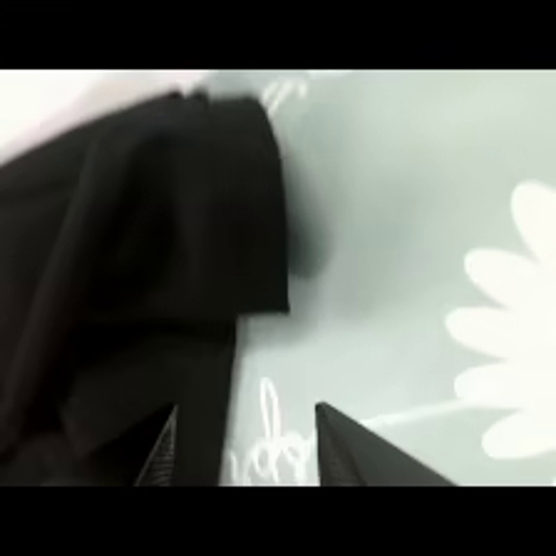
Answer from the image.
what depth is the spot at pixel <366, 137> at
Seen from the camera, the spot at pixel <366, 137> lies at a depth of 190 mm.
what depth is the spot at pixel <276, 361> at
Seen from the camera, the spot at pixel <276, 361> lies at a depth of 239 mm.
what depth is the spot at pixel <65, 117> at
Seen from the camera, the spot at pixel <65, 117> lies at a depth of 251 mm.
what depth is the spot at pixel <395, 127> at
Seen from the camera, the spot at pixel <395, 127> lies at a depth of 184 mm.
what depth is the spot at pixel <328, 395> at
Seen from the camera, the spot at pixel <328, 395> lies at a depth of 232 mm.
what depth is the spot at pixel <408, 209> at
Seen from the camera, the spot at pixel <408, 209> lies at a depth of 191 mm.
